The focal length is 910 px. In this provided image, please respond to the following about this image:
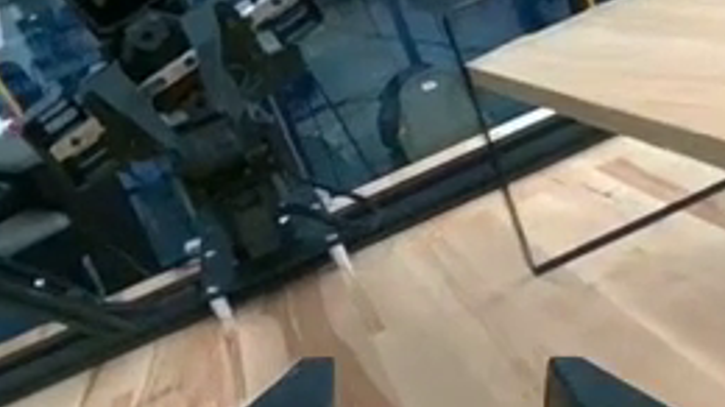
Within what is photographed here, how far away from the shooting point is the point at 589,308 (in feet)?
1.72

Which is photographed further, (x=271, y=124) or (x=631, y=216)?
(x=271, y=124)

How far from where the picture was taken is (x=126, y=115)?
49.2 centimetres

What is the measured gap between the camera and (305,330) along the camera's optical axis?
2.157 feet

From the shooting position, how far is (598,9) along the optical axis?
0.56 meters

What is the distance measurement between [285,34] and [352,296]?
8.89 inches

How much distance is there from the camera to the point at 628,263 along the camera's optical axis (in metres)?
0.55

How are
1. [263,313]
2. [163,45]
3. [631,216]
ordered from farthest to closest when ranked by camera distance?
1. [263,313]
2. [631,216]
3. [163,45]

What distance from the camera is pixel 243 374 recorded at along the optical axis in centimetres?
62.5

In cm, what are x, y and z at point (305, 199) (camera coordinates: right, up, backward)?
(-5.0, 0.3, -80.0)

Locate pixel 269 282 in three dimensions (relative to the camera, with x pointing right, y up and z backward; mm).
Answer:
(-79, -68, -766)

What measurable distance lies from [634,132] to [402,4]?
3.27 meters

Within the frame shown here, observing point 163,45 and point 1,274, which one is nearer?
point 163,45

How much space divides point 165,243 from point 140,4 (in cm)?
70.5

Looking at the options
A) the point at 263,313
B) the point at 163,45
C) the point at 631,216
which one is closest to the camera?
the point at 163,45

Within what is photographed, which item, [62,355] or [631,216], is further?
[62,355]

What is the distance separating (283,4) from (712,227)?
29.4cm

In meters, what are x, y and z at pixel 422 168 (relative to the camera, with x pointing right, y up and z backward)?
(0.058, 0.032, -0.870)

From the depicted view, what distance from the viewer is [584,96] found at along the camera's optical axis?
0.39 meters

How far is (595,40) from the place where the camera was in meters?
0.48

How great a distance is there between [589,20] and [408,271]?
0.24 meters

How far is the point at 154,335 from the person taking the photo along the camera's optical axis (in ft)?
2.52
